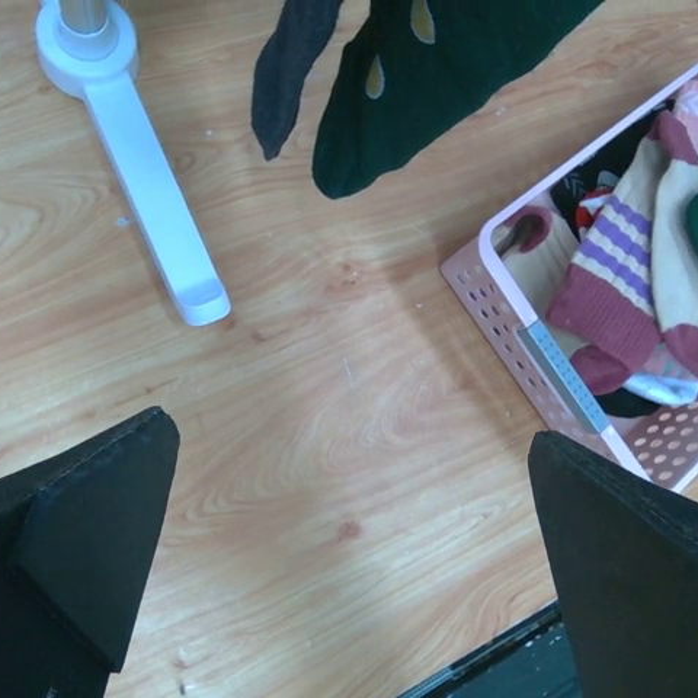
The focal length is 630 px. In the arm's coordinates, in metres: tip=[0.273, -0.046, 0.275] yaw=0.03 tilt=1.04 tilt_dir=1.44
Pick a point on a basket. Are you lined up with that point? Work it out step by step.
Basket: pixel (666, 444)
Going straight down, the gripper lands at: (242, 439)
Error right in the image ≈ 0.286 m
Error up in the image ≈ 0.001 m
Image right, in the arm's axes = (cos(yaw), sin(yaw)) = (cos(0.03), sin(0.03)) = (1.000, 0.030)
Image up, in the arm's axes = (-sin(yaw), cos(yaw)) = (-0.030, 1.000)
Move = error right × image right + error up × image up = 0.286 × (1.000, 0.030) + 0.001 × (-0.030, 1.000) = (0.286, 0.010) m
Goal = tip + move = (0.273, -0.046) + (0.286, 0.010) = (0.559, -0.036) m
Distance to move = √(0.286² + 0.010²) = 0.286 m
Lined up (within 0.02 m)? 0.286 ≥ 0.02, so no
